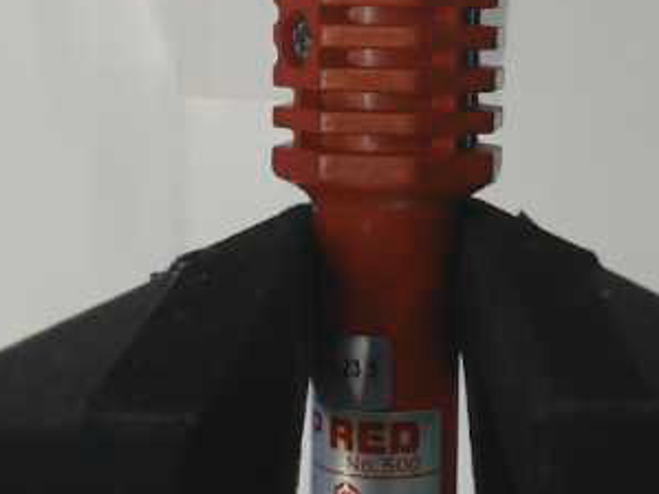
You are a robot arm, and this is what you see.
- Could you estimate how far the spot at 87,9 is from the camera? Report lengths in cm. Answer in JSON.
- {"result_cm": 30.2}
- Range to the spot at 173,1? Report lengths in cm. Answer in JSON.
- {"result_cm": 30.2}
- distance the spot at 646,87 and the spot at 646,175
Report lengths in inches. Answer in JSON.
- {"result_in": 0.8}
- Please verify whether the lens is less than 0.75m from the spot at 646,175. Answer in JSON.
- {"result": true}
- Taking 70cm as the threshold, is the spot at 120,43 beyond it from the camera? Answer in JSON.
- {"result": false}
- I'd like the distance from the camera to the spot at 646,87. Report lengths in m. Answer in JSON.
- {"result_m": 0.315}
